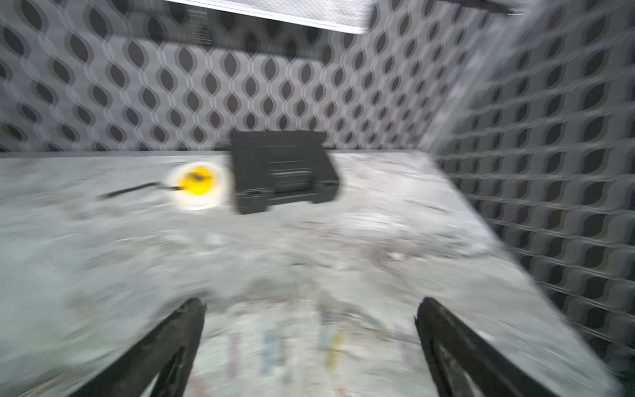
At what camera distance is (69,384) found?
251 mm

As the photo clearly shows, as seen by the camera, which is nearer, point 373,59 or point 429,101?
point 373,59

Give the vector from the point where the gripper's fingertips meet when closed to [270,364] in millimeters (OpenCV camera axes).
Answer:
(-57, 171, 202)

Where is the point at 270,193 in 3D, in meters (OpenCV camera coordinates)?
(-0.080, 0.009, 0.421)

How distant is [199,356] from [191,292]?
0.267ft

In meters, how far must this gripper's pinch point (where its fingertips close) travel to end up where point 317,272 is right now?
0.310

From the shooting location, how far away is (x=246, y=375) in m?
0.286

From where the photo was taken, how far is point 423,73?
58.8cm

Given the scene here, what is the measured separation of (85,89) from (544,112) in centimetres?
93.4

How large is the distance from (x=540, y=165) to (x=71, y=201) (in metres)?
0.932

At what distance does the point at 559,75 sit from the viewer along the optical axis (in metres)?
0.453

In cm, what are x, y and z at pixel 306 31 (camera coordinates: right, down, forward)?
(-1.1, -29.7, 45.1)

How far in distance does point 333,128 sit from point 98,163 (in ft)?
1.779

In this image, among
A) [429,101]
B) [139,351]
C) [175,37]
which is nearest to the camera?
[139,351]

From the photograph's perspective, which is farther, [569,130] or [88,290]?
[569,130]

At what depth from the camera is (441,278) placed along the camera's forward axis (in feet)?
1.413

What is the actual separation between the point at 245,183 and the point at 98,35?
33.9 cm

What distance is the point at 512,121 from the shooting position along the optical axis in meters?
0.539

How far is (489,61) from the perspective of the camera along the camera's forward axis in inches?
22.72

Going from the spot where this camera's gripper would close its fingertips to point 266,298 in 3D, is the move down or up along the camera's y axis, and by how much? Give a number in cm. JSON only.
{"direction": "down", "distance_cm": 11.2}

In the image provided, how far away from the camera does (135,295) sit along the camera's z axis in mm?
318

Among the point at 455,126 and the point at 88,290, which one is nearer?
the point at 88,290

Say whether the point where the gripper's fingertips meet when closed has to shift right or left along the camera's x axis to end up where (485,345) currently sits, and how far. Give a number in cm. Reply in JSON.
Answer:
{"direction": "right", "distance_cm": 5.2}

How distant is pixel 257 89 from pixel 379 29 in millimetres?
292

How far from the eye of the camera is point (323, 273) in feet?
1.289

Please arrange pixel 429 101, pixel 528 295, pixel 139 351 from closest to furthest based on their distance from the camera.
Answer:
pixel 139 351
pixel 528 295
pixel 429 101

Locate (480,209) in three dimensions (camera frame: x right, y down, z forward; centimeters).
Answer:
(47.2, 5.7, 62.3)
